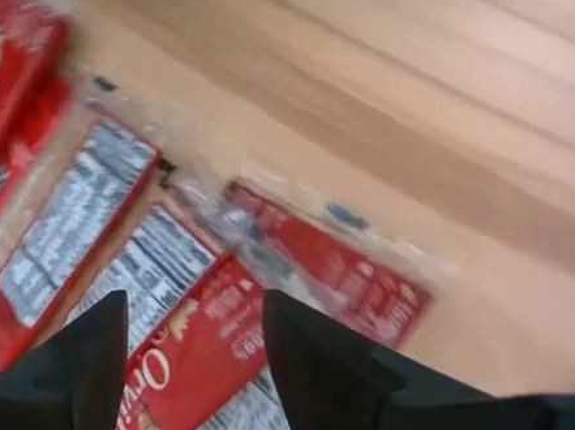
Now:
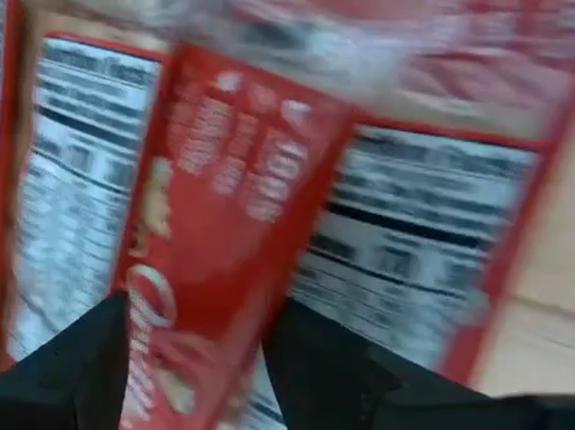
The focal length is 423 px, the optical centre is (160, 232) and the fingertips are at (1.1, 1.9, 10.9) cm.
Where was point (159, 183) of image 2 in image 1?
[187, 312]
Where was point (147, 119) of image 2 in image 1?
[197, 279]
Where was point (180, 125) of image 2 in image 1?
[212, 290]
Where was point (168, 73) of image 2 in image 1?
[217, 263]
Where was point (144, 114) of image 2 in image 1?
[197, 276]
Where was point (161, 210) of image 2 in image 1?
[181, 325]
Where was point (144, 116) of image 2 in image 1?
[196, 278]
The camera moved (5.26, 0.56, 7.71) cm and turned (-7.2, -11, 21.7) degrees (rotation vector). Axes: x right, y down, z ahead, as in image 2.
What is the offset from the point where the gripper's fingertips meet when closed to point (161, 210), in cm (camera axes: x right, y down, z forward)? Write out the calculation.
Match in image 1: (181, 325)
Lens distortion: small
With the camera's turn undone = (181, 325) rotated by (7.2, 11, -21.7) degrees = (285, 244)
Shift in x = 285 - 161 = 124 px
Pixels from centre = 285 - 160 = 125 px
Depth = (focal length * move right - pixels from centre * move ahead) / shift = (423 * 5.26 - 125 * 7.71) / 124 = (2224.98 - 963.75) / 124 = 1261.23 / 124 = 10.2 cm
Right of the camera = (x - centre x) * depth / focal length = (161 - 160) * 10.2 / 423 = 0.0 cm
Down from the camera = (y - centre y) * depth / focal length = (210 - 232) * 10.2 / 423 = -0.5 cm
From the fingertips = (right, down, depth) - fingertips = (0.0, -0.5, 10.2) - (1.1, 1.9, 10.9) = (-1.1, -2.4, -0.7) cm
Between the fingers? no
